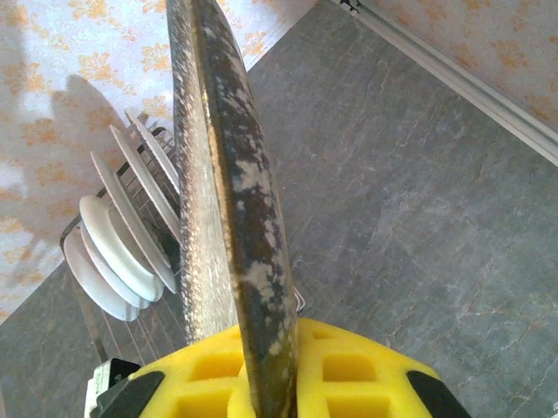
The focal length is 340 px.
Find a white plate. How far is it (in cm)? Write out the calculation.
Position in the image: (82, 267)
Edge pixels: (65, 239), (127, 320)
Size in pixels = sqrt((127 - 65)^2 + (320 - 239)^2) = 102 px
Real size ≈ 16.0 cm
Distance = focal length * real size / size in pixels = 340 * 16.0 / 102 = 53.3 cm
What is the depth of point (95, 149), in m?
0.624
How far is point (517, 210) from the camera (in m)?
0.439
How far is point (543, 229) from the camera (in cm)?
42.3
